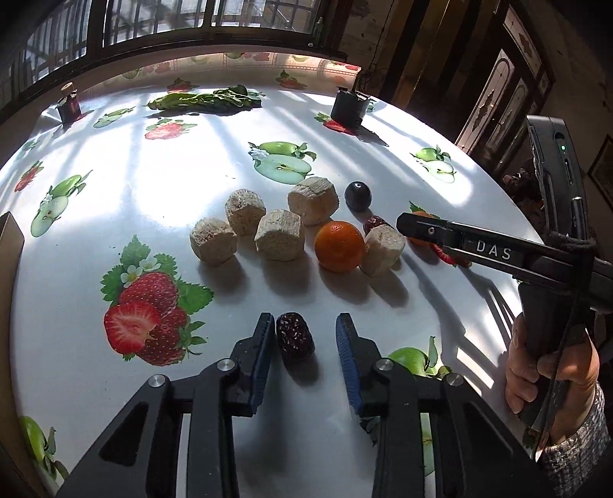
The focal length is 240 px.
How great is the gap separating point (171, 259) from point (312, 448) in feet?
0.46

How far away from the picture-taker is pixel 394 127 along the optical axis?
0.40 meters

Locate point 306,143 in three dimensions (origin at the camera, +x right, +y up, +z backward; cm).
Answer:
(0.1, 14.5, -27.2)

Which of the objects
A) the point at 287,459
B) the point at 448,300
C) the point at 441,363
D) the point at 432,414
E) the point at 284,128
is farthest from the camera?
the point at 284,128

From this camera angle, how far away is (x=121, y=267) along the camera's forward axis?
0.12 metres

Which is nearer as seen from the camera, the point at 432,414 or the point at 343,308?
the point at 432,414

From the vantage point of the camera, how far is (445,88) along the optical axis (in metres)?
0.92

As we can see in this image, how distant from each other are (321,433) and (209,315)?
3.51 inches

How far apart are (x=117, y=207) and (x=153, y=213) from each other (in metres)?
0.04

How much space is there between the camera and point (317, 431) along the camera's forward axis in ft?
0.32

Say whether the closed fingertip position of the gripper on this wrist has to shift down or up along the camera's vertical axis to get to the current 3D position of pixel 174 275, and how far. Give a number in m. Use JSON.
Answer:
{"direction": "up", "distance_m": 0.024}

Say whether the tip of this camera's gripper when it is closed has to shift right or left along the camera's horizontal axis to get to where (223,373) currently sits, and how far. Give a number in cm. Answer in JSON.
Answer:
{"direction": "left", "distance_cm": 2.8}

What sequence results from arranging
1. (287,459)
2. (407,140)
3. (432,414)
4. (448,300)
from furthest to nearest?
(407,140), (448,300), (287,459), (432,414)

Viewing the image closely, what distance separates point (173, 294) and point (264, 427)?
0.298 feet

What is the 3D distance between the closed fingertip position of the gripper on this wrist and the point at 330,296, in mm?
27

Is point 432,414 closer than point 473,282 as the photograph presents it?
Yes

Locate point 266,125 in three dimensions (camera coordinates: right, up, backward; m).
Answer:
(-0.054, 0.182, -0.285)

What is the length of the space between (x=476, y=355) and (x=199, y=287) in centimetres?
21.0

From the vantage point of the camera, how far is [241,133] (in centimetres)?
25.6

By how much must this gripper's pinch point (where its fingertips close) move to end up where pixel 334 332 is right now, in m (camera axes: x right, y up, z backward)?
(0.017, -0.009, -0.004)

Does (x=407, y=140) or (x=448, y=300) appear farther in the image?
(x=407, y=140)

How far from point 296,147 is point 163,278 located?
0.21 m

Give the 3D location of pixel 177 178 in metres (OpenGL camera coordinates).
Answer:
(-0.117, 0.073, -0.184)

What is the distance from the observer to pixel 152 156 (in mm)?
199

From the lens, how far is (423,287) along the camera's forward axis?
0.558ft

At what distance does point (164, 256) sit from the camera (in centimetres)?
13.7

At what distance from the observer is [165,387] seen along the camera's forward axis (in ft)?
0.20
